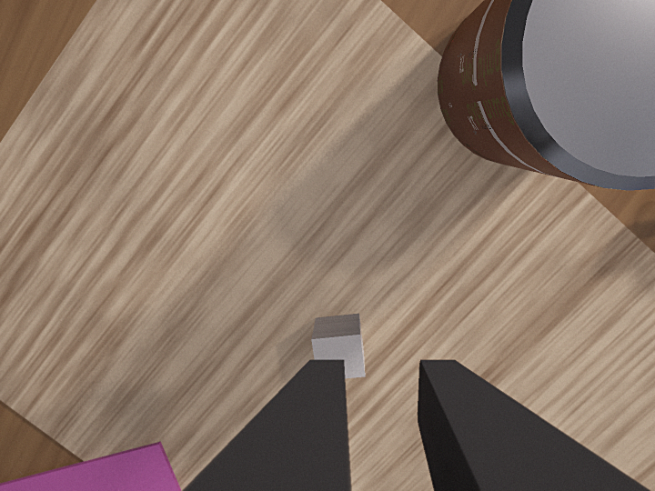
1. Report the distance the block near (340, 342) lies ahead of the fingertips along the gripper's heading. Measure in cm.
12.0
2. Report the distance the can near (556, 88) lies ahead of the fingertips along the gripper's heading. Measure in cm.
3.8
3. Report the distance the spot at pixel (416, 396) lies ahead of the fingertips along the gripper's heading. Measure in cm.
14.6
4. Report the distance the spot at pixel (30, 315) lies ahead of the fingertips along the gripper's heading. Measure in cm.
15.3
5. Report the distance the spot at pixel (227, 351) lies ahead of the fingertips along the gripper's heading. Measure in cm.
15.0
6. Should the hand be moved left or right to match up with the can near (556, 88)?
right
